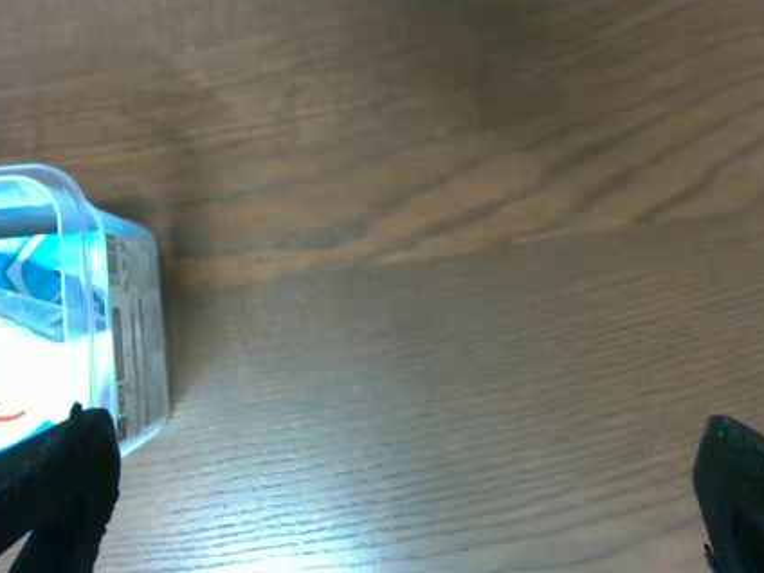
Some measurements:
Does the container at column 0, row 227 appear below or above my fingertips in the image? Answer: above
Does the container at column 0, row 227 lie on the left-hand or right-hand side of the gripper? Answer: left
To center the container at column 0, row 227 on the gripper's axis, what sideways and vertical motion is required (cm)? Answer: 19.1 left, then 3.4 down
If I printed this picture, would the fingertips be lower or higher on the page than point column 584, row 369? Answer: lower
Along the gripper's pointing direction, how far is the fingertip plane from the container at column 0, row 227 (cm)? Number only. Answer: 17.8
